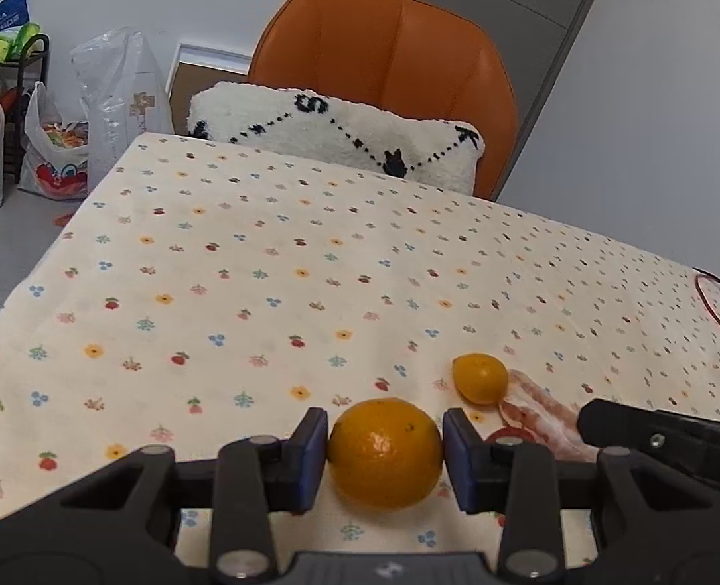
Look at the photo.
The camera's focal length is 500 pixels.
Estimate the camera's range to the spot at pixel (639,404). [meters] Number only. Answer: 0.271
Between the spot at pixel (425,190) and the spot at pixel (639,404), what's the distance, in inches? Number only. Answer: 10.1
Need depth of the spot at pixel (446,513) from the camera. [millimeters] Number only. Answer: 175
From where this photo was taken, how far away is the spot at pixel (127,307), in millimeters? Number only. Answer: 207
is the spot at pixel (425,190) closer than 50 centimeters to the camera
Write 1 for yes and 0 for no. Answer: 1
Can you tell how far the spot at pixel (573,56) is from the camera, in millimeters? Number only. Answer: 1622
